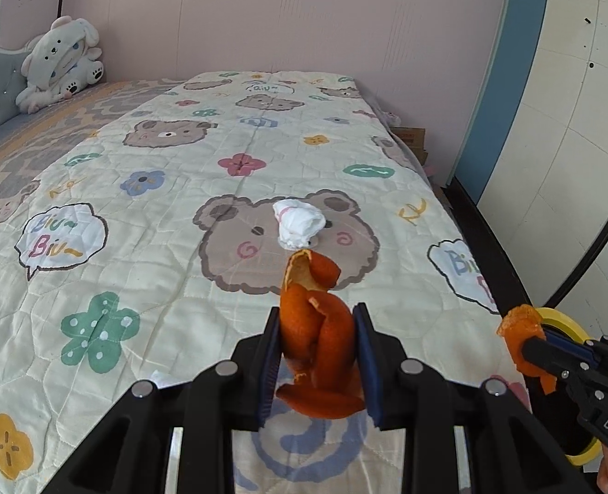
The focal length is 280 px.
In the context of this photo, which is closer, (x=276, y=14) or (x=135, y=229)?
(x=135, y=229)

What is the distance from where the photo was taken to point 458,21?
1001 millimetres

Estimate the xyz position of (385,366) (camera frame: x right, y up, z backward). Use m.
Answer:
(0.025, -0.038, -0.081)

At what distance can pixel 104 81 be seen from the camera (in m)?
1.356

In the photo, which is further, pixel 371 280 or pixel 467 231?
pixel 467 231

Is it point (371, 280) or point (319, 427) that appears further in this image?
point (371, 280)

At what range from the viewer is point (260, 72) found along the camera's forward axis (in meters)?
1.313

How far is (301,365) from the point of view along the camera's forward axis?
0.104 m

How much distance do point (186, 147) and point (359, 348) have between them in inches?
21.78

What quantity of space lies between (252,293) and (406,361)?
209 millimetres

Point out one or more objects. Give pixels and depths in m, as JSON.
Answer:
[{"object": "big curled peel", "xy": [317, 346], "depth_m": 0.101}, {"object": "quilt", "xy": [141, 217], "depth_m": 0.338}]

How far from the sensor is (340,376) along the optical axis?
100 millimetres

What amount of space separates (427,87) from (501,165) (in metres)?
0.614

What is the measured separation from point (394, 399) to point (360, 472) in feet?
0.466

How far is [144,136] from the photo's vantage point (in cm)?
56.3

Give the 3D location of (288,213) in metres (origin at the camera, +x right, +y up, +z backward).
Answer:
(-0.018, 0.038, -0.323)

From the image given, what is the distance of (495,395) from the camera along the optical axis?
0.058m

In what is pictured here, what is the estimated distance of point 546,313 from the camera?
32.5 centimetres
